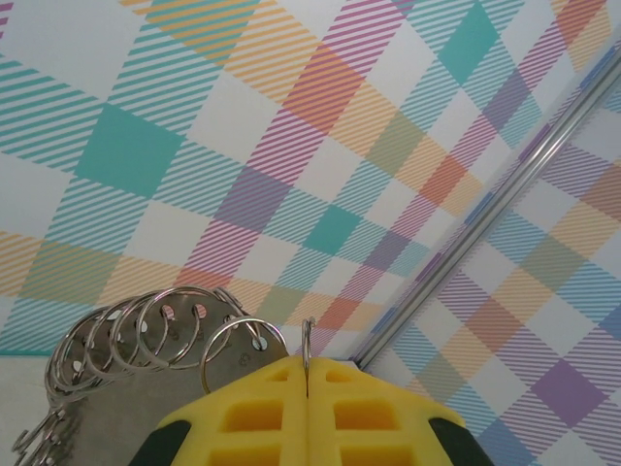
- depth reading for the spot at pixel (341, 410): 0.070 metres
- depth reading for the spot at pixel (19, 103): 0.345 metres
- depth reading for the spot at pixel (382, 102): 0.551 metres
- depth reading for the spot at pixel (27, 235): 0.416 metres
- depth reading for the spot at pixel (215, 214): 0.522 metres
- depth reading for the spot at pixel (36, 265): 0.439 metres
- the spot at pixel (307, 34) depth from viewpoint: 0.438 metres
